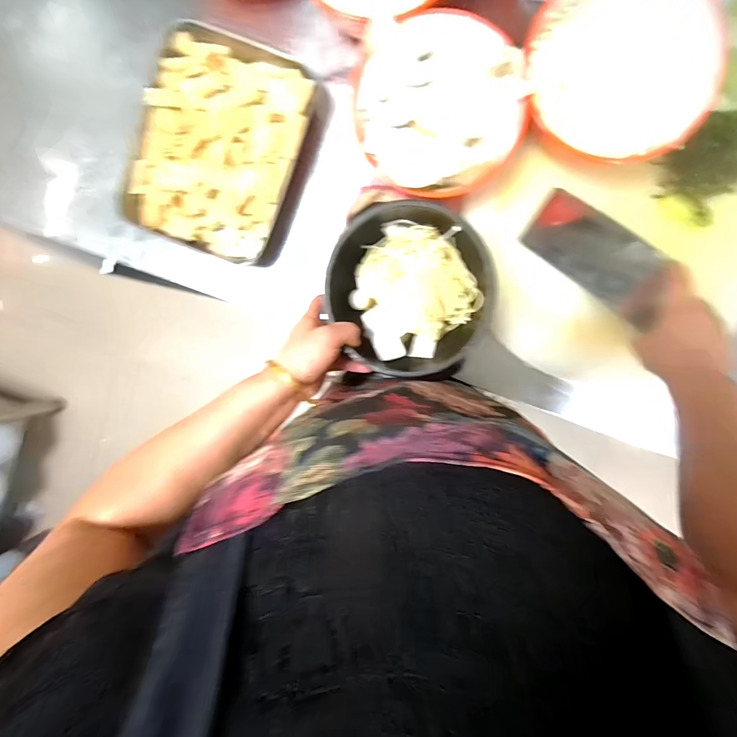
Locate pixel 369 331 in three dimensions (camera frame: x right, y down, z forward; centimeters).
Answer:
(0.1, -4.3, 40.3)

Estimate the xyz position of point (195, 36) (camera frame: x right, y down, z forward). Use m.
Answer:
(-0.210, -0.403, 0.424)

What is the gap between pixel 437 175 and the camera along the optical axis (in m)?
0.377

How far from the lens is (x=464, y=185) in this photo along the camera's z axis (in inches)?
15.48

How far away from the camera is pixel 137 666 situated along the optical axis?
0.114m

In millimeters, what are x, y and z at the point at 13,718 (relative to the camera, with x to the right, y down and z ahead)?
(-102, 101, 101)

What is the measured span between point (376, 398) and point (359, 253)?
0.213m

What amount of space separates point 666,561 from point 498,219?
0.406 meters

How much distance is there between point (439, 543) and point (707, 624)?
0.105m

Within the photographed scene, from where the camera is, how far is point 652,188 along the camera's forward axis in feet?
1.418

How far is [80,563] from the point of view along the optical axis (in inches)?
9.91

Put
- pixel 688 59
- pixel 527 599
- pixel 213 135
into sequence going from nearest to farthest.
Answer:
pixel 527 599
pixel 688 59
pixel 213 135

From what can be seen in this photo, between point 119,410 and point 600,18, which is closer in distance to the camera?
point 600,18

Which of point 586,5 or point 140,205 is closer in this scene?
point 586,5

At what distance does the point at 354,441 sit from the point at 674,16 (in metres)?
0.497

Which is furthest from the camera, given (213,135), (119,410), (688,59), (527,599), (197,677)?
(119,410)

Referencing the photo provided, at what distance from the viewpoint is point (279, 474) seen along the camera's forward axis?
167mm

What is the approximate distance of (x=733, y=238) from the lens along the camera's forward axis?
1.421 feet

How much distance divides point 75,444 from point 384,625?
165.7 centimetres

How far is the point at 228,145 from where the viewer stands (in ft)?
1.411

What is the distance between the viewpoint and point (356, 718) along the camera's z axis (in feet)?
0.354

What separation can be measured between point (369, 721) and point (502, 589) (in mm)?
64

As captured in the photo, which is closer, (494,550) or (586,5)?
(494,550)
